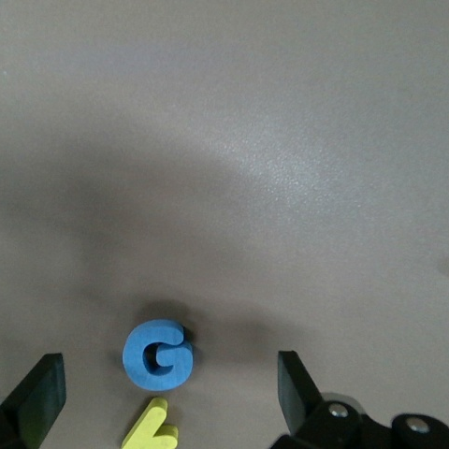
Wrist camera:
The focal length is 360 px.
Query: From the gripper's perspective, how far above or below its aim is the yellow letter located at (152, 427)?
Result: 3.3 centimetres down
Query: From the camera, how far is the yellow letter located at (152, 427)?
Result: 16.6 centimetres
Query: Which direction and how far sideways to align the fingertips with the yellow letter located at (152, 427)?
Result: 0.9 centimetres to the left
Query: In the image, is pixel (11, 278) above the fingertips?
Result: yes
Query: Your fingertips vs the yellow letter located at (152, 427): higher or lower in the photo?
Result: higher
